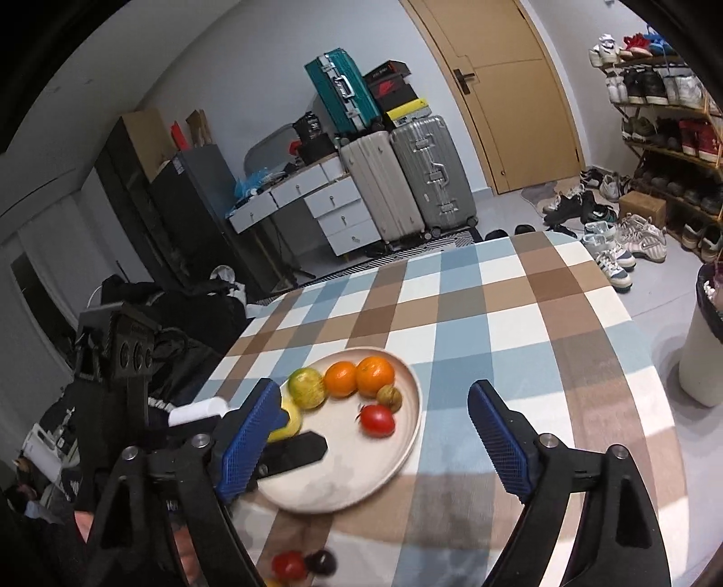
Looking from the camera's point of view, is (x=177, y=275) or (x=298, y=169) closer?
(x=298, y=169)

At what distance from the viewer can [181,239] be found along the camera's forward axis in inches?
81.91

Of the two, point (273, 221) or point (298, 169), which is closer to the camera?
point (298, 169)

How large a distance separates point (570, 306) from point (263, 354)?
20.17 inches

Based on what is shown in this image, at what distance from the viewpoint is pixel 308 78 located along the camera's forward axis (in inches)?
63.37

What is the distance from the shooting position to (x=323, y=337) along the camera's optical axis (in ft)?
1.498

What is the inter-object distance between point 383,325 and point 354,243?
1.610 metres

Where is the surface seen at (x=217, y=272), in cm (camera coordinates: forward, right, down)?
(115.7, -74.2, -18.7)

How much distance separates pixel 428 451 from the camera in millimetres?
224

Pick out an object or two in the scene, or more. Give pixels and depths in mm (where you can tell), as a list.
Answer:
- checked tablecloth [519, 316]: 302 mm
- cream plate [407, 447]: 227 mm
- red tomato [376, 420]: 247 mm
- bin [705, 343]
- small brown fruit [389, 396]: 261 mm

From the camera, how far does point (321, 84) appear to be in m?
1.251

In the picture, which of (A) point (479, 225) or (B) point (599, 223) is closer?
(B) point (599, 223)

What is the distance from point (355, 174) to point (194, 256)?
170.5cm

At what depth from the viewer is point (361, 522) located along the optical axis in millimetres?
189

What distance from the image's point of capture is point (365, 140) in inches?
56.57

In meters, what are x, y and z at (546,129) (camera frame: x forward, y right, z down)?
(1.664, 1.484, -1.580)

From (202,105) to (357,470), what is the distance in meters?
3.104

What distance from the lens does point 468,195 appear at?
156.2cm
